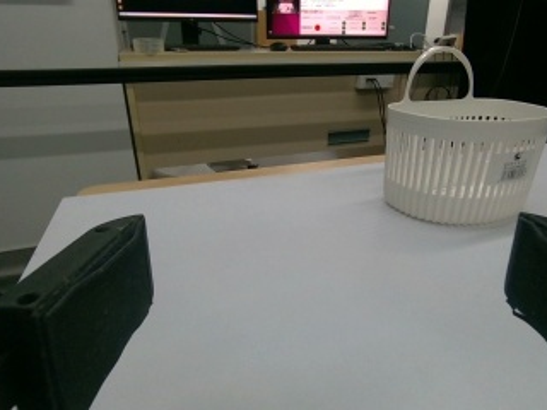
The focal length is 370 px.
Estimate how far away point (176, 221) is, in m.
0.364
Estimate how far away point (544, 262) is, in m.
0.077
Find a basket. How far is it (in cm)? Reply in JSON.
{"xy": [465, 158], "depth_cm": 32.2}
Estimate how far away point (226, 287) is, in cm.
26.6
